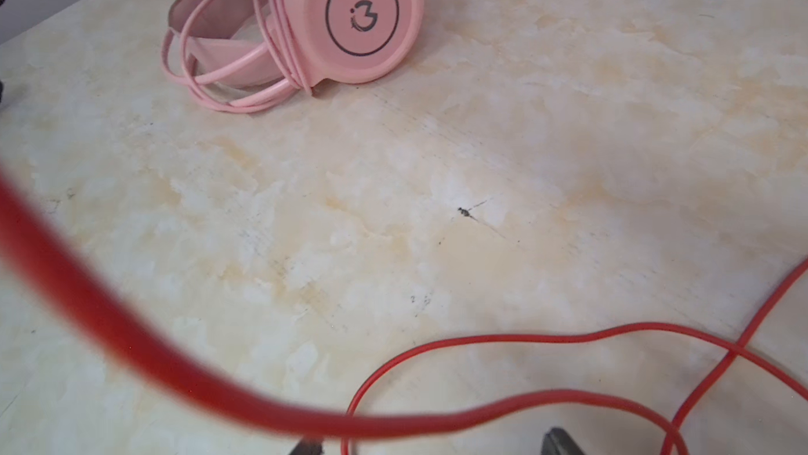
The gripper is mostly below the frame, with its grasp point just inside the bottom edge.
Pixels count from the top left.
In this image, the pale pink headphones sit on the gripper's left.
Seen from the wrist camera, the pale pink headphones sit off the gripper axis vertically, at 91 mm up.
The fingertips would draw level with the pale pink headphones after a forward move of 224 mm.
